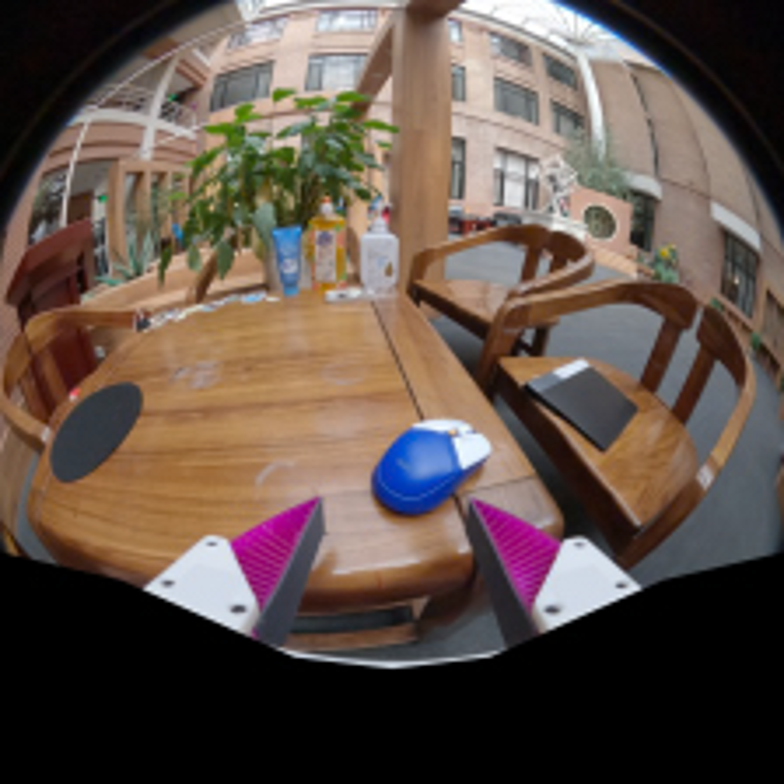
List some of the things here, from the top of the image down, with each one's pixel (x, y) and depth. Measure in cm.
- yellow liquid bottle: [327, 232]; 58.2 cm
- blue tube: [288, 239]; 59.0 cm
- white bottle: [379, 250]; 62.8 cm
- wooden chair: [477, 306]; 104.6 cm
- black notebook: [579, 393]; 61.9 cm
- blue and white mouse: [428, 463]; 22.3 cm

